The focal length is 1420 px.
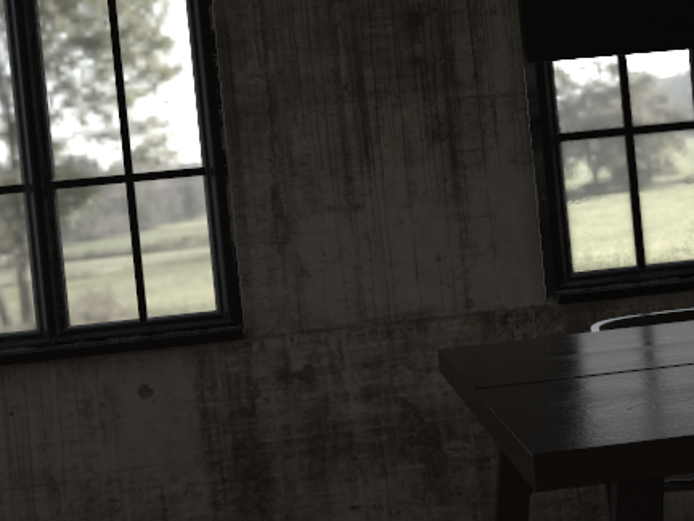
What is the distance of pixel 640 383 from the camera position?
3179mm

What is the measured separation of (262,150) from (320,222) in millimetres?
343

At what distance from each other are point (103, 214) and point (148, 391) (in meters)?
0.68

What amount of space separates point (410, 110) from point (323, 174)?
0.40 meters

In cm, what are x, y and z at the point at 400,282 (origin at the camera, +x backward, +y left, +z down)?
(-536, -20, 8)

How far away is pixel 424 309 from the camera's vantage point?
17.6 feet

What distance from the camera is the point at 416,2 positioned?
531cm

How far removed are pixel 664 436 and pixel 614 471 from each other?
114 millimetres

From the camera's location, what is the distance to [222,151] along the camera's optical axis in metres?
5.37

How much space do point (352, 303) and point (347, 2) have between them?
3.69 feet

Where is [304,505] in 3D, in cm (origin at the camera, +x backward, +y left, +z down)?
(-539, 15, 91)

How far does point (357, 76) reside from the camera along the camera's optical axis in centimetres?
531

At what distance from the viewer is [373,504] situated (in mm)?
5407

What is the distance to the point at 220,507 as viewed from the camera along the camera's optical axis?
17.7 ft

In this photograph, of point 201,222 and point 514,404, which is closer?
point 514,404

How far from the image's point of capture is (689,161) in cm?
548

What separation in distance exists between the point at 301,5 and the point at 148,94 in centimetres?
66

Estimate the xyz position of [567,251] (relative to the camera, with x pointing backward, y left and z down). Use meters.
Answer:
(-5.47, -0.86, -0.03)

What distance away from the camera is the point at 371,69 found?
5315 mm

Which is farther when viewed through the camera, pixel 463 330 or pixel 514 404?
pixel 463 330
